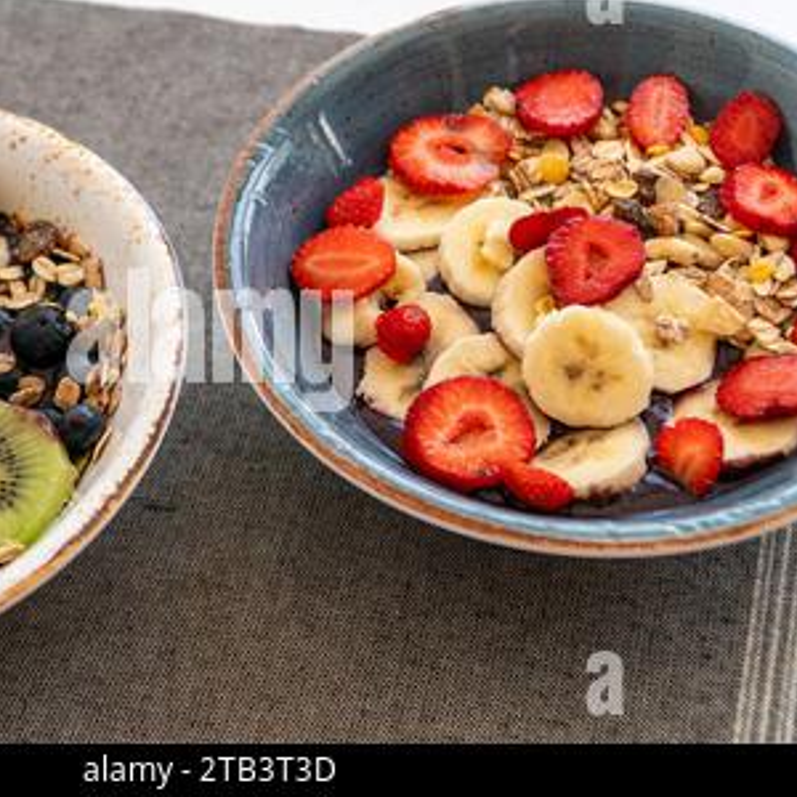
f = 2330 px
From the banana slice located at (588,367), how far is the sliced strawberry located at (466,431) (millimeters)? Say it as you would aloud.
Thirty-three millimetres
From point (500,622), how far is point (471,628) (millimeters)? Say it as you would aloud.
Seven millimetres
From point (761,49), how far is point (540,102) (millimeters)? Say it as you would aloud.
Sixty millimetres
